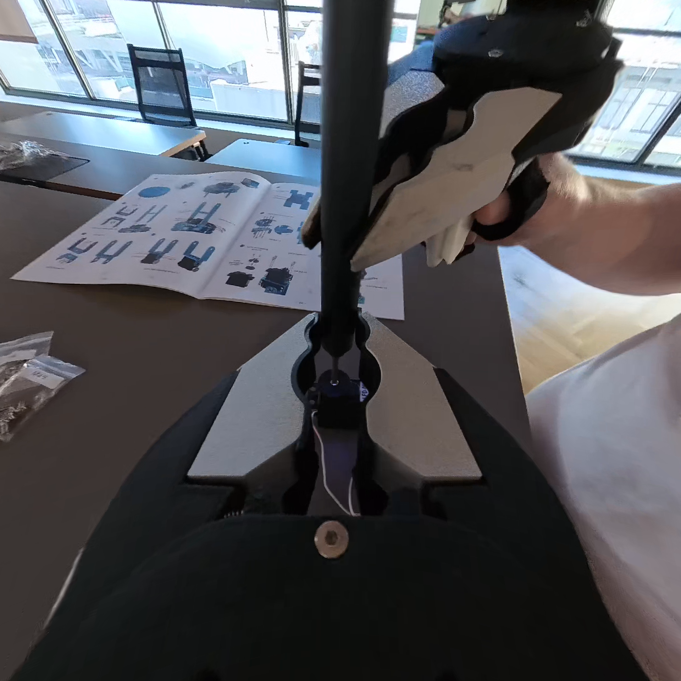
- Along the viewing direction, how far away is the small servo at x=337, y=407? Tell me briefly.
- The depth of the small servo at x=337, y=407 is 188 mm.
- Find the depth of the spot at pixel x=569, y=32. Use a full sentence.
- Along the camera's viewing axis, the spot at pixel x=569, y=32 is 118 mm out.
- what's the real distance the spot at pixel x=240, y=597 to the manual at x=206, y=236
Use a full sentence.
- The spot at pixel x=240, y=597 and the manual at x=206, y=236 are 378 mm apart.
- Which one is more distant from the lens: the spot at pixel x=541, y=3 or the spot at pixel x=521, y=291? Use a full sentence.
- Of the two, the spot at pixel x=541, y=3 and the spot at pixel x=521, y=291, the farther is the spot at pixel x=521, y=291.
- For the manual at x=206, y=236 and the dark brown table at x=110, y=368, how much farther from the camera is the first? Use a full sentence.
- From the viewpoint, the manual at x=206, y=236 is farther than the dark brown table at x=110, y=368 by approximately 114 mm.
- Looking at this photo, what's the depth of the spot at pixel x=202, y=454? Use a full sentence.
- In camera coordinates, the spot at pixel x=202, y=454 has a depth of 69 mm.
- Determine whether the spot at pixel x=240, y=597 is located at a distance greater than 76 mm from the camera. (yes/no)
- no
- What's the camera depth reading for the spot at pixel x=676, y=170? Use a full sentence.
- In camera coordinates, the spot at pixel x=676, y=170 has a depth of 2592 mm.
